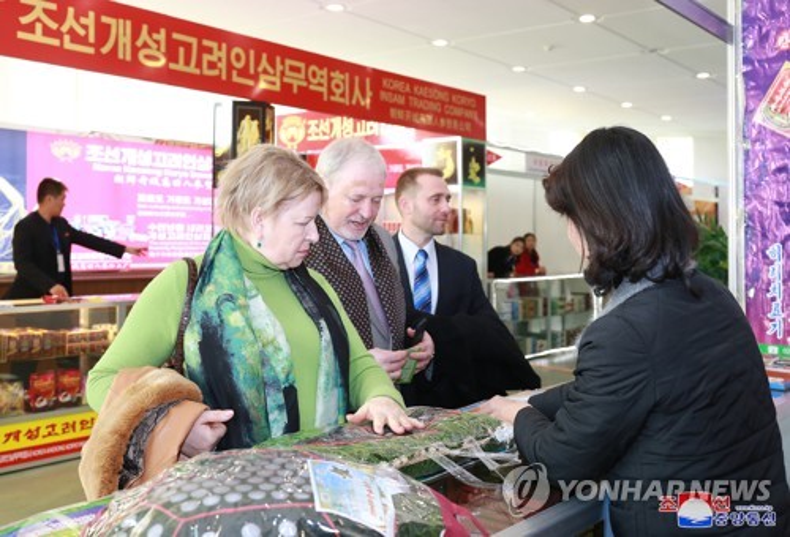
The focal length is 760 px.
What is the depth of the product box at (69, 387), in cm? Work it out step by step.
Endpoints: (69, 368), (69, 406)
Real size ≈ 26.4 cm
Size in pixels = 406 - 368 = 38 px
Distance = focal length · real size / size in pixels = 760 · 26.4 / 38 = 528.0 cm
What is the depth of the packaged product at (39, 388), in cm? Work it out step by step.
Endpoints: (41, 371), (41, 411)
Real size ≈ 26.9 cm
Size in pixels = 411 - 371 = 40 px
Distance = focal length · real size / size in pixels = 760 · 26.9 / 40 = 511.1 cm
